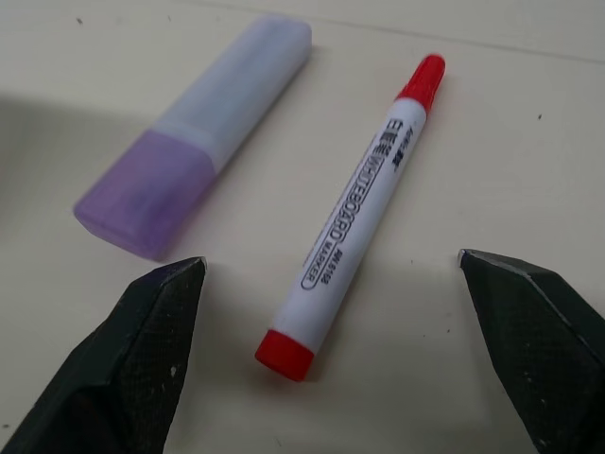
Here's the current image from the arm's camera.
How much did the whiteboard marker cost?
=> I can't tell from the photo.
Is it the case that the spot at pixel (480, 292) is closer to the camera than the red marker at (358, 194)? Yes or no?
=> yes
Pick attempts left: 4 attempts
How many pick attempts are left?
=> 4 attempts
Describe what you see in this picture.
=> A whiteboard marker and a flat purple and pale object lie on a light surface, with two dark gripper fingers at the lower edges of the view.
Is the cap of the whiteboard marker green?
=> No, it's red.
